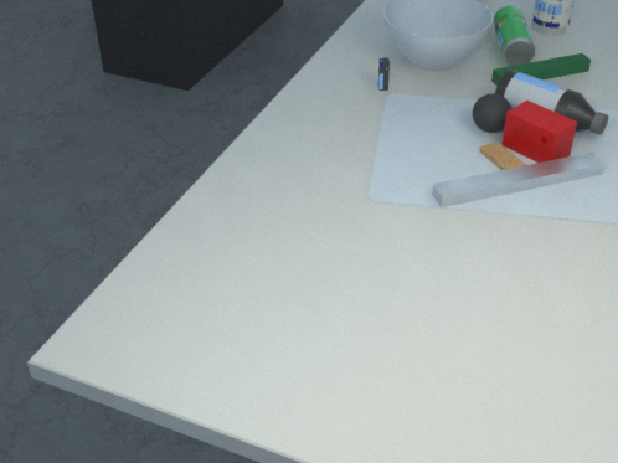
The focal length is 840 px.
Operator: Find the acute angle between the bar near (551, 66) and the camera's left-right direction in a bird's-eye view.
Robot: 19°
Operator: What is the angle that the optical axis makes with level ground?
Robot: 39°
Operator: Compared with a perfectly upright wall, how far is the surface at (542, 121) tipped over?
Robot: 88°
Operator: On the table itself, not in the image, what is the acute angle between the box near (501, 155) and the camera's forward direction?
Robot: 25°
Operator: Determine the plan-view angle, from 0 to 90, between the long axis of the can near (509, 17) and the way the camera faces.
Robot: 4°
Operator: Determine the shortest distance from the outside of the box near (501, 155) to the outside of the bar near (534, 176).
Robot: 0.3in
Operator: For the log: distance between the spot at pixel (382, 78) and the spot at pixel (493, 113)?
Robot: 8.1in
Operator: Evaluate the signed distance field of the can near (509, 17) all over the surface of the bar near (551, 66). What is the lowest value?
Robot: 0.6in
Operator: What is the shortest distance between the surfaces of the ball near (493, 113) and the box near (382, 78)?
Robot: 6.2in
